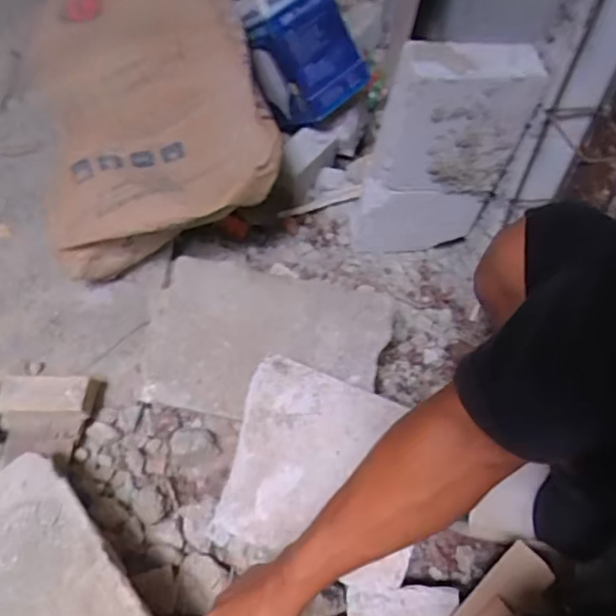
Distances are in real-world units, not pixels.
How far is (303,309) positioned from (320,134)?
1.511 feet

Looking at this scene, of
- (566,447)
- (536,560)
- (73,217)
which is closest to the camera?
(566,447)

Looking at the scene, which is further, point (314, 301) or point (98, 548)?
point (314, 301)

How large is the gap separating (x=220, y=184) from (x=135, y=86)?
0.890ft

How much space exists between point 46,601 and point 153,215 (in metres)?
0.476

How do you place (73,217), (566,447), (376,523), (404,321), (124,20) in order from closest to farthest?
1. (566,447)
2. (376,523)
3. (73,217)
4. (404,321)
5. (124,20)

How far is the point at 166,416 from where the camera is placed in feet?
2.627

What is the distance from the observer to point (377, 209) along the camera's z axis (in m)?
0.894

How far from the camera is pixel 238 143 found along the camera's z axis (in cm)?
82.5

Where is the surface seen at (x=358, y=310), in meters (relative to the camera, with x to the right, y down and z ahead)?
(0.067, 0.003, 0.756)

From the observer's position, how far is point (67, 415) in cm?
76.2

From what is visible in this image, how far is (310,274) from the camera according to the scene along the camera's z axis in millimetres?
943

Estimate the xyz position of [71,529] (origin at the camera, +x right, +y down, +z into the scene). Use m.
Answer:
(-0.251, 0.236, 0.610)

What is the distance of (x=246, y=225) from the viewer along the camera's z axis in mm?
1027

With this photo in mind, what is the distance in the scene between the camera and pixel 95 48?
943mm

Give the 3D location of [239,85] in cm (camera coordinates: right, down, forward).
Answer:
(-10.6, -34.4, 88.8)

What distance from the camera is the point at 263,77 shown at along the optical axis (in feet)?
3.269

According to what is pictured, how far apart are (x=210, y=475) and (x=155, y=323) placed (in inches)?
8.67

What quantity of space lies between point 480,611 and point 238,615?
0.882ft

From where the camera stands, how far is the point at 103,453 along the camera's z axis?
763 mm

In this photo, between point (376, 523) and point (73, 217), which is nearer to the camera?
point (376, 523)

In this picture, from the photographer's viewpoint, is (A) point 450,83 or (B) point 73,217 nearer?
(A) point 450,83

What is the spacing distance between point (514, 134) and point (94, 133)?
0.606m
